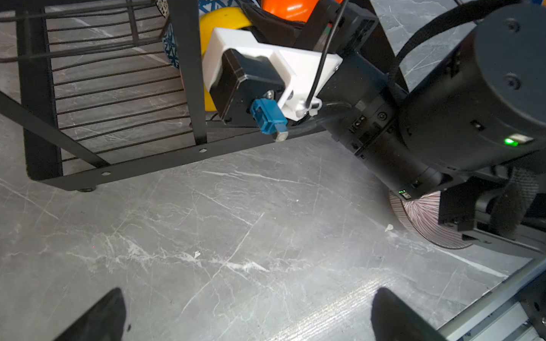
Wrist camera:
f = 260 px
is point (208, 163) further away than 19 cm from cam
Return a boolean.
True
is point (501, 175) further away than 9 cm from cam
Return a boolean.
True
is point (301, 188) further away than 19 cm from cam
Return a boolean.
True
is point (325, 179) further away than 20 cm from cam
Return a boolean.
True
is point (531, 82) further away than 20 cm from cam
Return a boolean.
False
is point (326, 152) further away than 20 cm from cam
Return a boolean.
True
